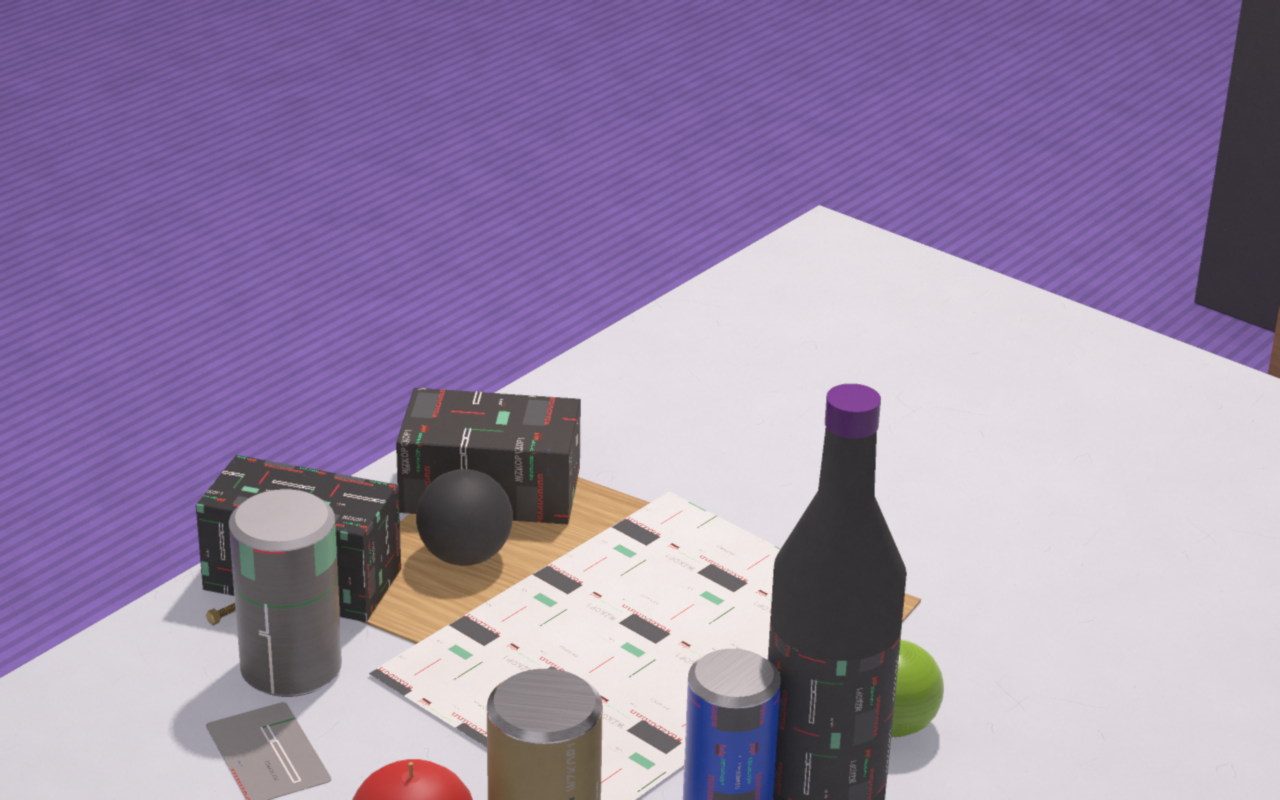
### How far away does the ball at (x=464, y=517) sit from the point where this was shot, in m? Leave out the unit.
1.69

### how far away is pixel (x=383, y=588) from the camera in this shot
I need it in m. Leave out the unit.
1.69

### Give the depth of the bolt at (x=219, y=614) relative to the camera. I need it in m. Leave out the unit.
1.67

### Which is closer to where the photo was taken from, the box at (x=493, y=447) or pixel (x=454, y=92)?
box at (x=493, y=447)

